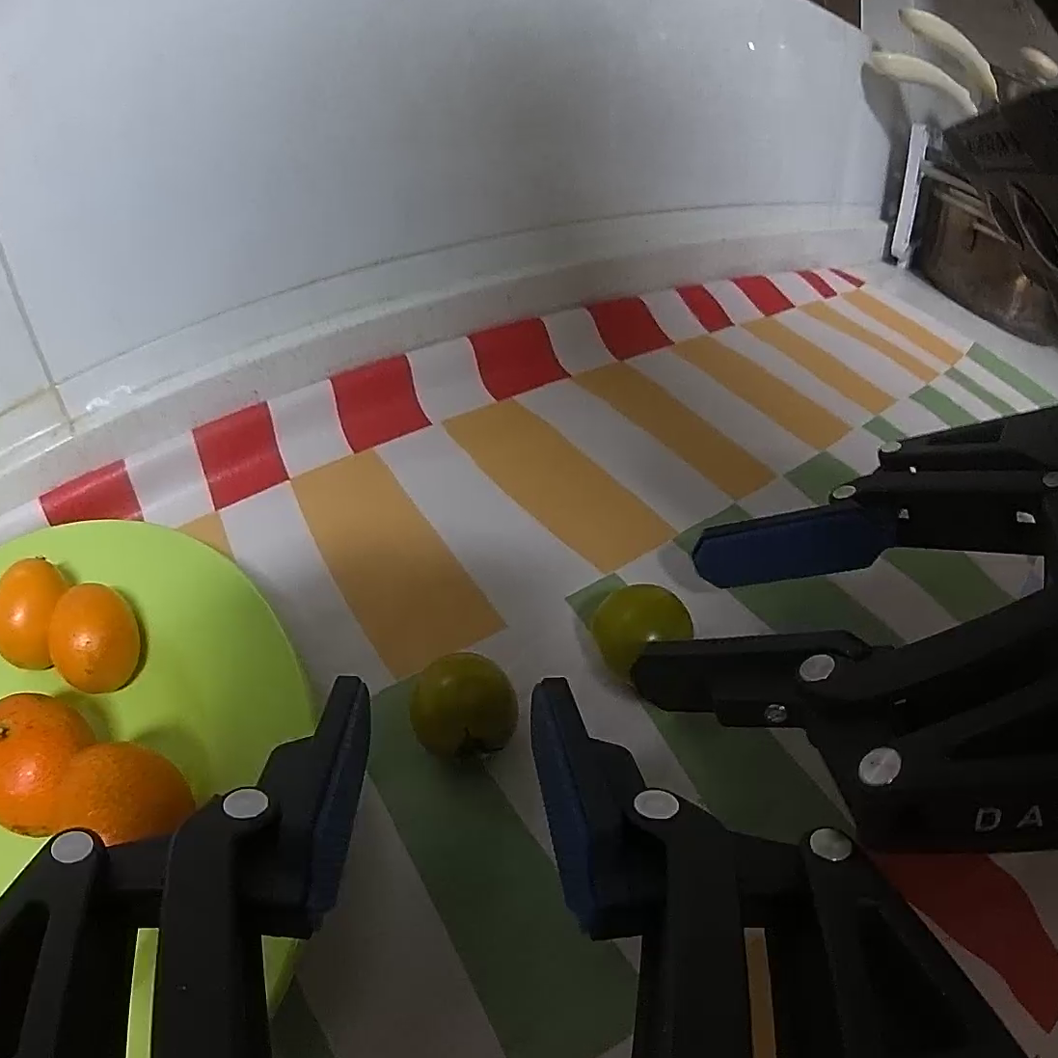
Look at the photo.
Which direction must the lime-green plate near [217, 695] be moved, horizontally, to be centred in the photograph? right
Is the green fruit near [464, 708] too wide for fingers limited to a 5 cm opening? no
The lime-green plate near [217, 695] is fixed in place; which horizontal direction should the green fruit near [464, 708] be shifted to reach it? left
